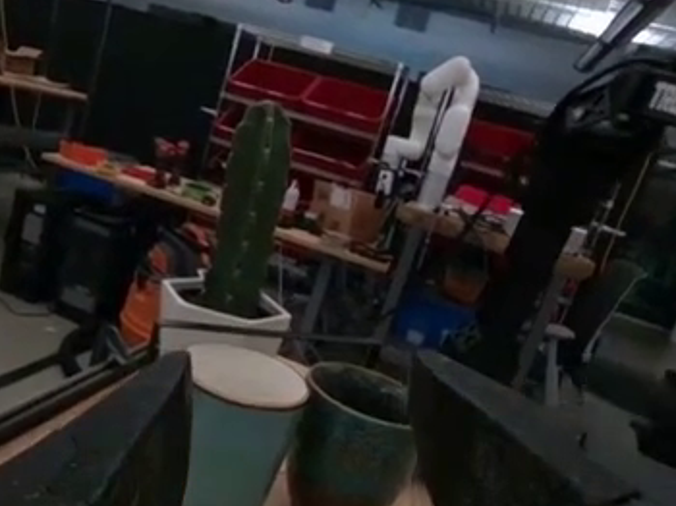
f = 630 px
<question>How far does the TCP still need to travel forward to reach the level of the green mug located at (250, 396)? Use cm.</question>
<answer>Roughly 24.9 centimetres.</answer>
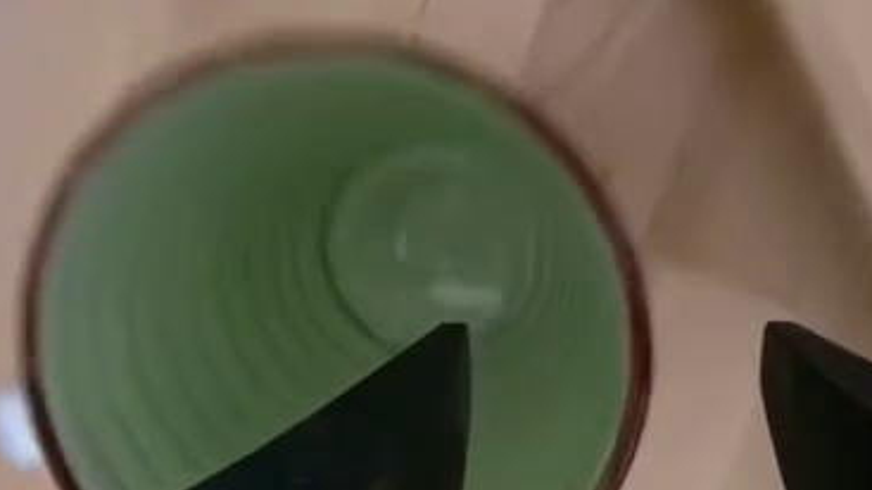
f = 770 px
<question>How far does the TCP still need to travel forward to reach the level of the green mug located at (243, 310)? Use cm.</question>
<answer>Roughly 2.5 centimetres.</answer>
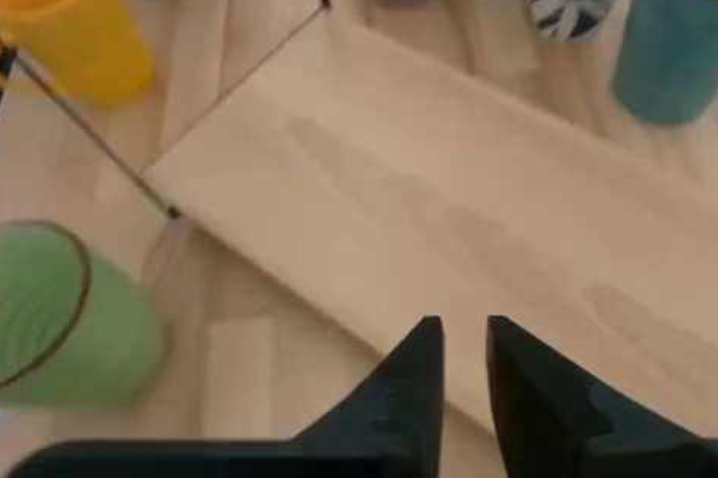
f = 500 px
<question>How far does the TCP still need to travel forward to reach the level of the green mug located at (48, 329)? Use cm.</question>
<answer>Roughly 10.5 centimetres.</answer>
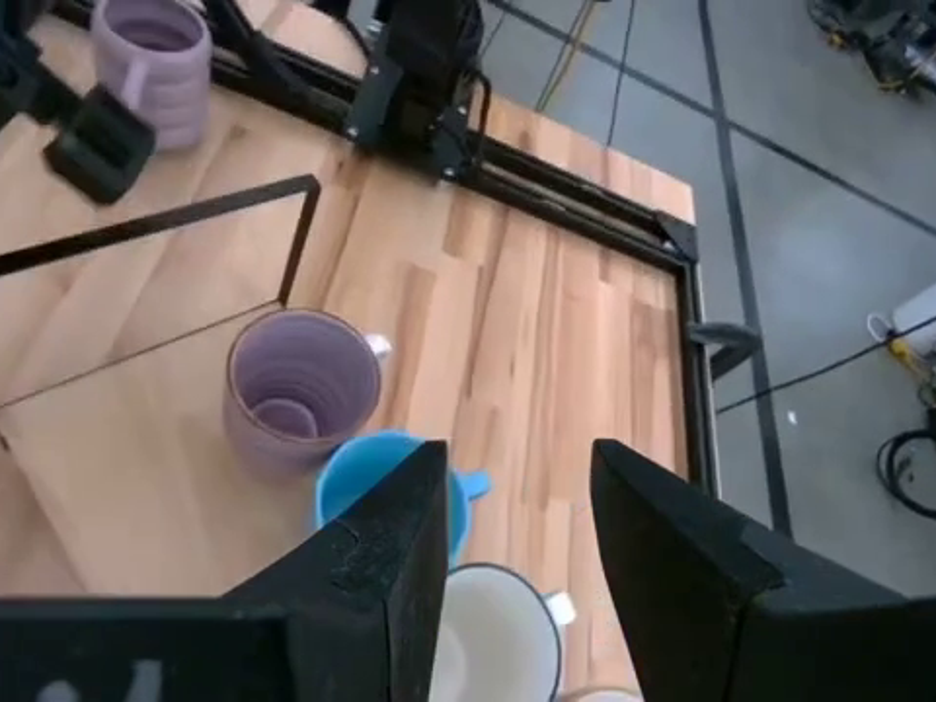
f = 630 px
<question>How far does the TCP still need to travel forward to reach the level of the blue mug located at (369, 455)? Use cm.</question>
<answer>Roughly 22.8 centimetres.</answer>
